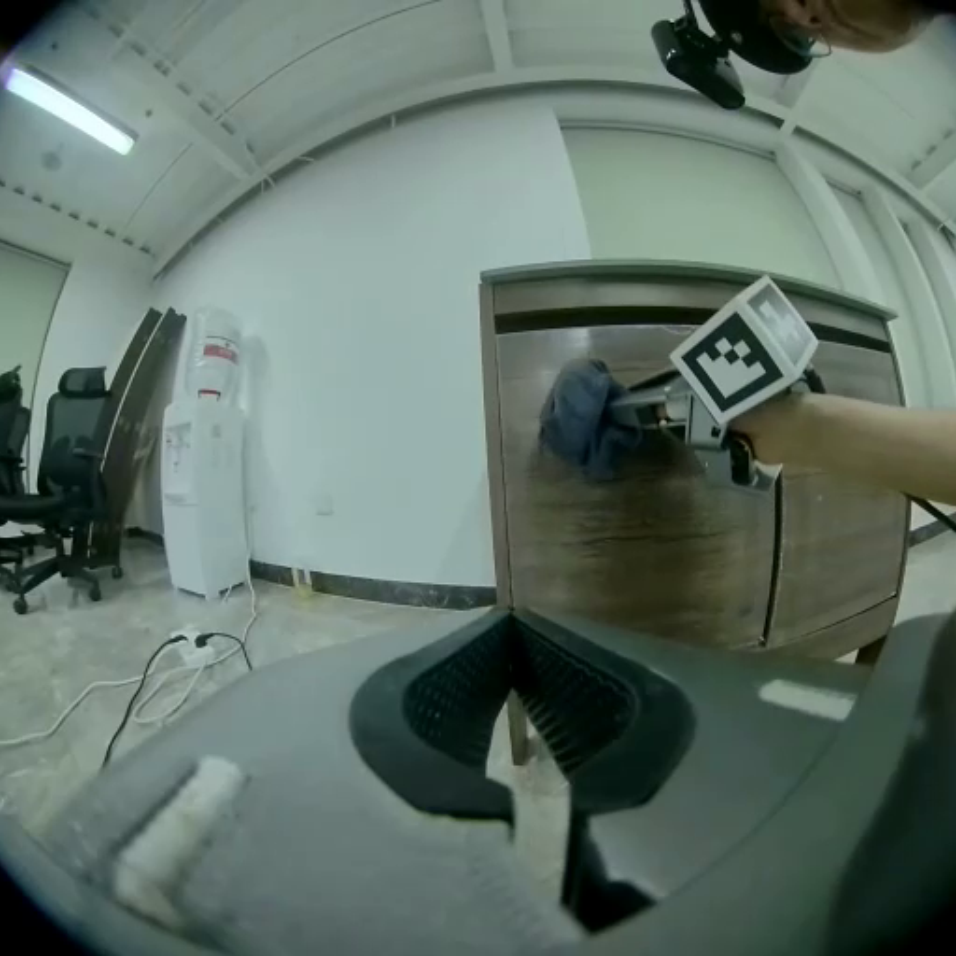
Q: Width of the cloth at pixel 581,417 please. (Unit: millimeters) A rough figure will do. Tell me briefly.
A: That'd be about 110 mm.
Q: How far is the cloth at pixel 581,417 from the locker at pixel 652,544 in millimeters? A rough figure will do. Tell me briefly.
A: My estimate is 179 mm.
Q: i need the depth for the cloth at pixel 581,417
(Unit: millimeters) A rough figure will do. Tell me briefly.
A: Depth: 275 mm.
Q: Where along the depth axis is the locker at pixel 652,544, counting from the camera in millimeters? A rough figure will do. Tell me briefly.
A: The camera is 310 mm from the locker at pixel 652,544.
